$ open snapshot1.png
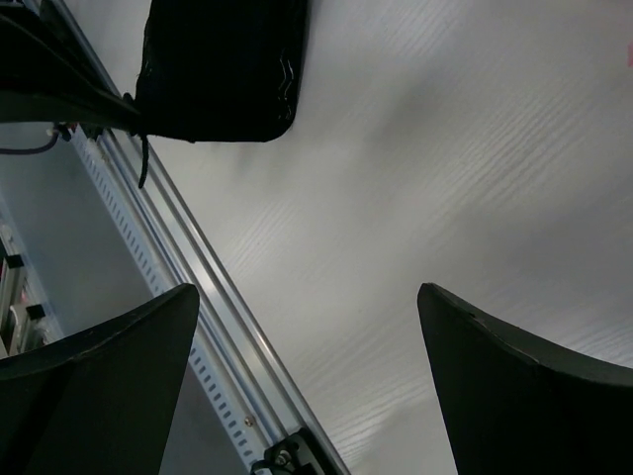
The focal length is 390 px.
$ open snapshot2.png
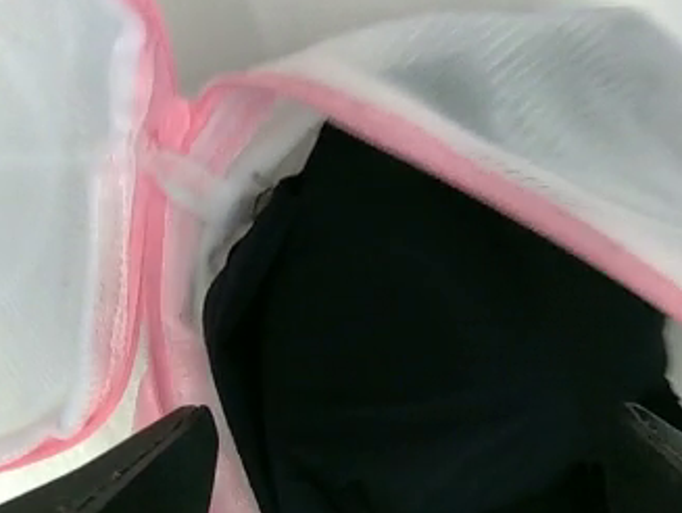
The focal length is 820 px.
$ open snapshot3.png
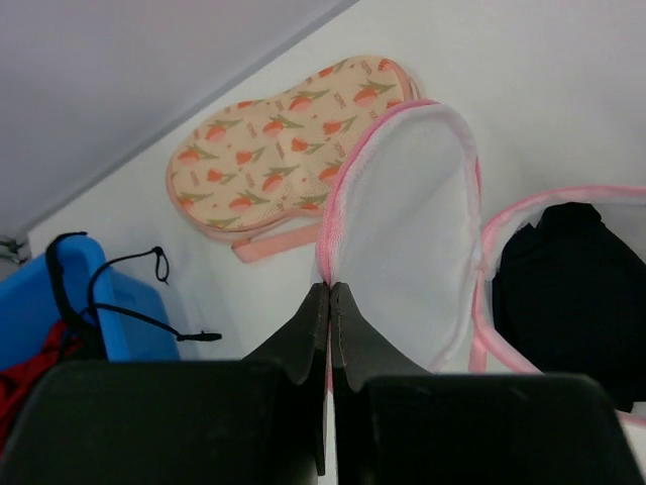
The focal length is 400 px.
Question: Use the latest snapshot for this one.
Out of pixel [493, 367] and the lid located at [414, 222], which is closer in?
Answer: The lid located at [414, 222].

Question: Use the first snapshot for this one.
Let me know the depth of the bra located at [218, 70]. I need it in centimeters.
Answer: Approximately 28.0 centimeters.

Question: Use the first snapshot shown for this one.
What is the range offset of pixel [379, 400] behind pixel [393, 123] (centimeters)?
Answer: The gap is 4.4 centimeters.

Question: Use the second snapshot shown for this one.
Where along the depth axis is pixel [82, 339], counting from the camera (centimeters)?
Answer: Roughly 23.7 centimeters from the viewpoint.

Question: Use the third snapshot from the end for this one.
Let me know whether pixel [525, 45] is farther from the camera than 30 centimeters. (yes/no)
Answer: no

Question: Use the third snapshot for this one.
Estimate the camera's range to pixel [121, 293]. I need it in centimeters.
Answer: Around 40.4 centimeters.

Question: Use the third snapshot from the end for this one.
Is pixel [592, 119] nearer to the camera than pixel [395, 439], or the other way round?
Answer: Closer: pixel [592, 119]

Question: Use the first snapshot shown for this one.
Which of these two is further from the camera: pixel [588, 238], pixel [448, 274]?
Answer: Pixel [448, 274], I'd say.

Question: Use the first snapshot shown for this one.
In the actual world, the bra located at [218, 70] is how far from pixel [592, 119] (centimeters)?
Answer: About 23.4 centimeters.

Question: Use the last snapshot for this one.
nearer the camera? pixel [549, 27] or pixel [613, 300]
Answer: It looks like pixel [613, 300] is nearer.

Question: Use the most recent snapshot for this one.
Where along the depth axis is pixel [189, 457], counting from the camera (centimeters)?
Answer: The depth is 3.0 centimeters.

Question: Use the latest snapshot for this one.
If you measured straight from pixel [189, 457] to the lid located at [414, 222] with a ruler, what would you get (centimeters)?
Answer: I get 17.2 centimeters.

